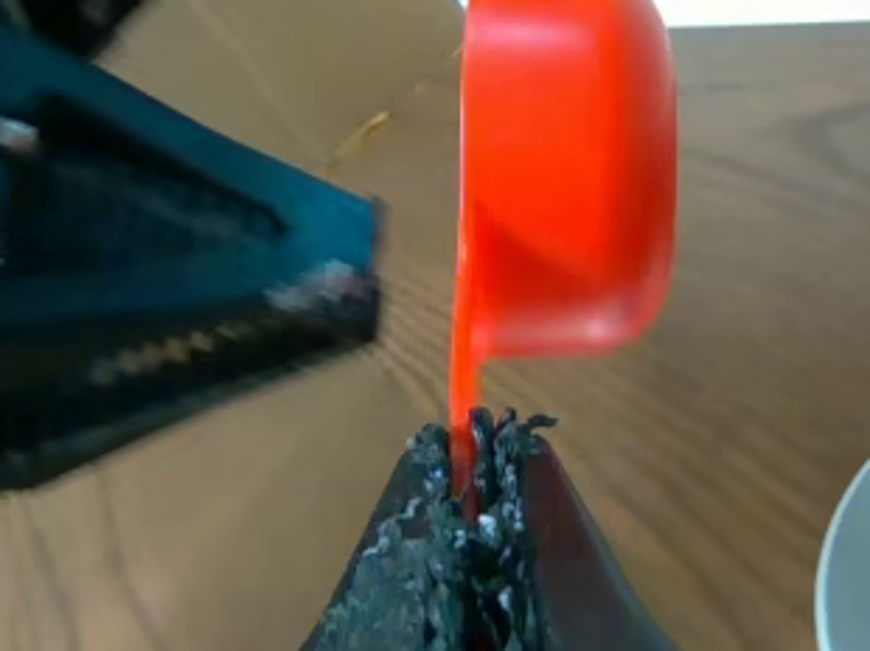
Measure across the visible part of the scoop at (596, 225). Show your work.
Actual size ≈ 2.5 cm
Edge pixels: (462, 220), (672, 229)
Apparent size = sqrt((672 - 462)^2 + (229 - 220)^2) = 210 px
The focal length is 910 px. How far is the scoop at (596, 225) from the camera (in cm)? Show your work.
Distance from the camera = focal length * actual size / apparent size = 910 * 2.5 / 210 = 10.8 cm
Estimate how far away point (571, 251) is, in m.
0.102
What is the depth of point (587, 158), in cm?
10.1
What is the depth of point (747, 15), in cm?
63.8
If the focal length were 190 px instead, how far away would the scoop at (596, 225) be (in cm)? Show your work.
Distance from the camera = focal length * actual size / apparent size = 190 * 2.5 / 210 = 2.3 cm
